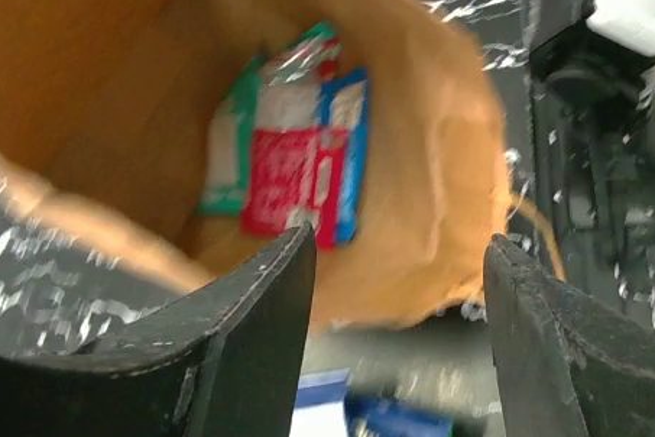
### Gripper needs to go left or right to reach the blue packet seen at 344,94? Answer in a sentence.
The lateral correction needed for the blue packet seen at 344,94 is to the left.

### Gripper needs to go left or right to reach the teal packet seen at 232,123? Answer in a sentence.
The lateral correction needed for the teal packet seen at 232,123 is to the left.

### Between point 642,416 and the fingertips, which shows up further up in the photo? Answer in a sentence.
In the photo, the fingertips appear further up.

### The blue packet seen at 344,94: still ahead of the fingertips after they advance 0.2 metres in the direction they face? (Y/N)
Y

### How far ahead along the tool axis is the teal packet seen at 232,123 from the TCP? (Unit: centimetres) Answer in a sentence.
The fingertips would come level with the teal packet seen at 232,123 after a forward move of 25.8 centimetres.

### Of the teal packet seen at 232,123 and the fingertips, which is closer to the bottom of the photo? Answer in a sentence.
The fingertips are nearer the bottom of the photo than the teal packet seen at 232,123.

